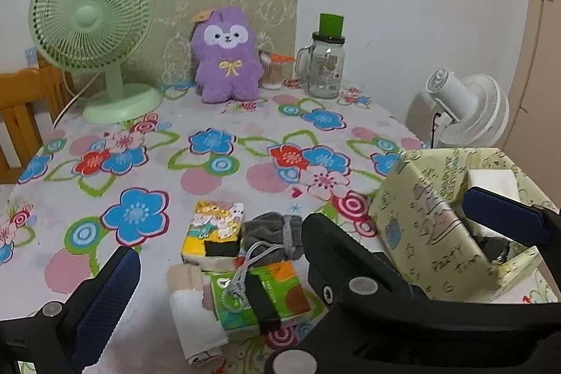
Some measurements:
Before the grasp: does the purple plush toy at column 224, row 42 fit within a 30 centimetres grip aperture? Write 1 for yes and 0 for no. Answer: 1
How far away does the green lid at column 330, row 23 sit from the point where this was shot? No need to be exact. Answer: The depth is 53 centimetres.
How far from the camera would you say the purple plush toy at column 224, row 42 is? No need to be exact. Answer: Approximately 54 centimetres.
